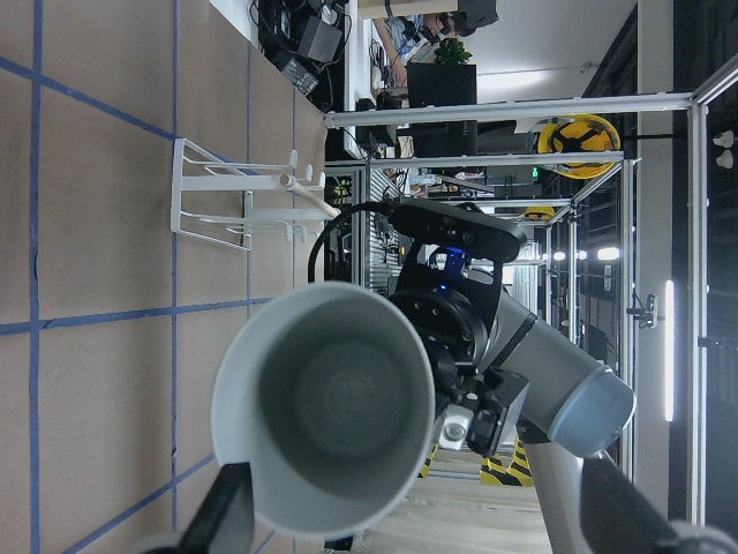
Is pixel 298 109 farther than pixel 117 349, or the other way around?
pixel 298 109

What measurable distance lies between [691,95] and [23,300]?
1322 mm

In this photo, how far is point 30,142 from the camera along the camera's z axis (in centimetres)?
49.4

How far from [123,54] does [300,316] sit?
20.55 inches

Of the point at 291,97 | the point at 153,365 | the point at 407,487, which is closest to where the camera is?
the point at 407,487

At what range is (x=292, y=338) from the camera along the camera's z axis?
0.27 meters

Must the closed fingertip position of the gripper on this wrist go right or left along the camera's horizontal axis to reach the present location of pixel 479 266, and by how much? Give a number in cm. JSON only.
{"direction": "right", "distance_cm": 5.0}

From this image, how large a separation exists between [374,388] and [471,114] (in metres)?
1.16

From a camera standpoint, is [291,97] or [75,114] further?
[291,97]

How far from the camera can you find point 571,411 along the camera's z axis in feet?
1.29

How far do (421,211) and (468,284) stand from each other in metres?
0.06

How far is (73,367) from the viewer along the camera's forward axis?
545 millimetres

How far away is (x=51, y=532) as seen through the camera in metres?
0.52

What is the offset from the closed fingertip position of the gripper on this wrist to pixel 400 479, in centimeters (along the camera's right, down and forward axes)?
(-0.1, 2.8, 6.6)

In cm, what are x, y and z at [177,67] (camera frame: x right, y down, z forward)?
(-27.0, -28.6, 73.0)

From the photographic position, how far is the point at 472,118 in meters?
1.32

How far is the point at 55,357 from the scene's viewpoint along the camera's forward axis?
523 mm

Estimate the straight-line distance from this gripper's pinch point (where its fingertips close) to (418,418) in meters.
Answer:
0.09

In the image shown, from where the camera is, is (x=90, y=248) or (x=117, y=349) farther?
(x=117, y=349)

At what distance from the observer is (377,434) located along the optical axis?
26.5 centimetres

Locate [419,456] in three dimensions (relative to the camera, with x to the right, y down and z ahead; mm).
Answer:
(19, 78, 231)

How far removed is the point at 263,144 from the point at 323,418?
2.731ft

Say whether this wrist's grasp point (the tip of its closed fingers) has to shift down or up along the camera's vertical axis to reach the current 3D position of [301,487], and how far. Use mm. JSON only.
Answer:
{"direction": "down", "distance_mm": 36}

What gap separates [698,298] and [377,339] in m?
1.18

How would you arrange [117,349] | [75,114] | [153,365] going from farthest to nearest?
[153,365] > [117,349] > [75,114]

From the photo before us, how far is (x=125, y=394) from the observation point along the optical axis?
0.63 m

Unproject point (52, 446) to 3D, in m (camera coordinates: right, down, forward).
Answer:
(-0.314, 0.166, 0.519)
